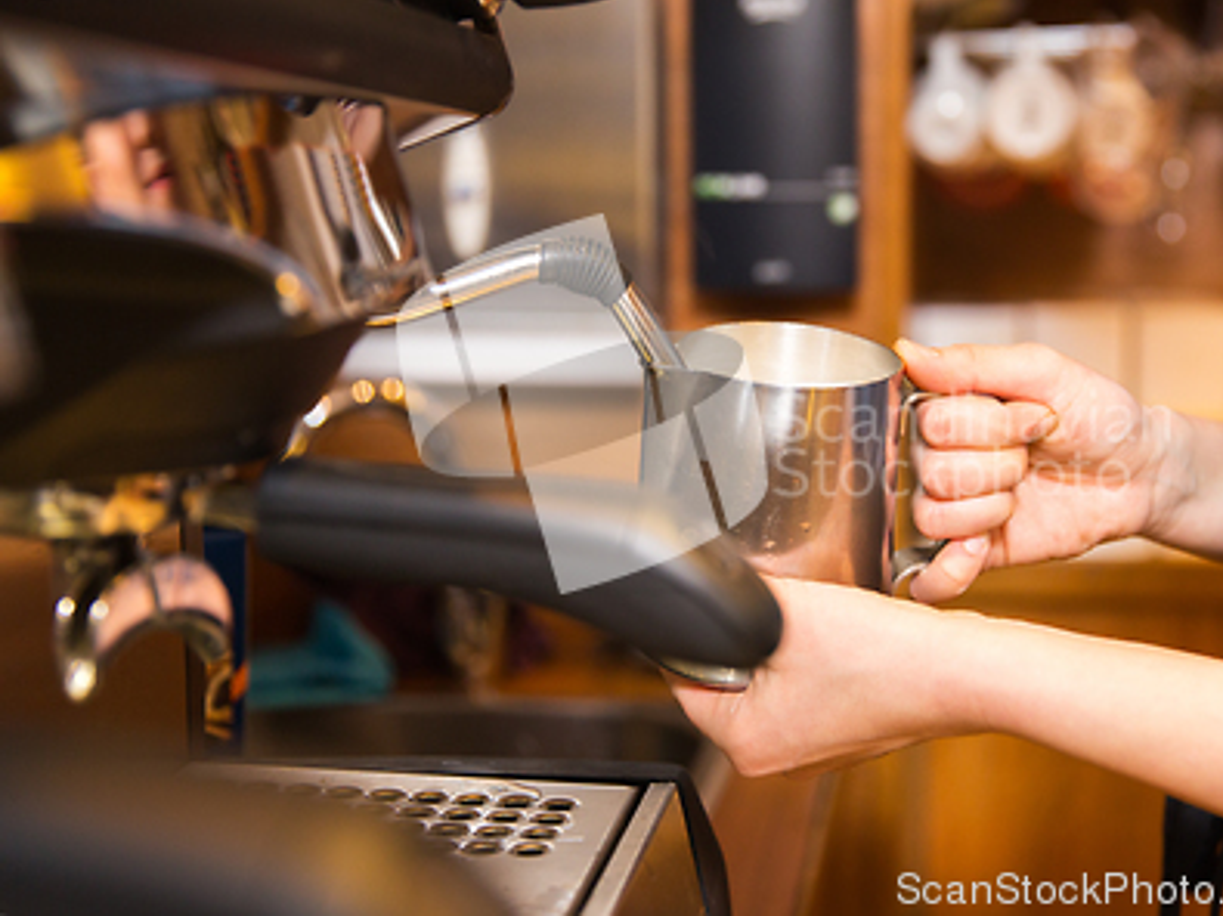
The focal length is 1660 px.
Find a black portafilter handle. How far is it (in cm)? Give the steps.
Pixel: (515, 552)
Opposite edges: (261, 490), (781, 620)
Size in pixels = √((781 - 261)² + (620 - 490)²) = 536 px
True size ≈ 14.4 cm
Distance = focal length × true size / size in pixels = 1660 × 14.4 / 536 = 44.6 cm
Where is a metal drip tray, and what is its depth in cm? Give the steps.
Pixel: (518, 833)
Opposite edges: (196, 765), (692, 871)
Size in pixels = √((692 - 196)² + (871 - 765)²) = 507 px
True size ≈ 16.5 cm
Distance = focal length × true size / size in pixels = 1660 × 16.5 / 507 = 54.0 cm
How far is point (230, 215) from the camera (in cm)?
41.3
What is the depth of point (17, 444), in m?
0.40
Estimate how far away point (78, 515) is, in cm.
41.9
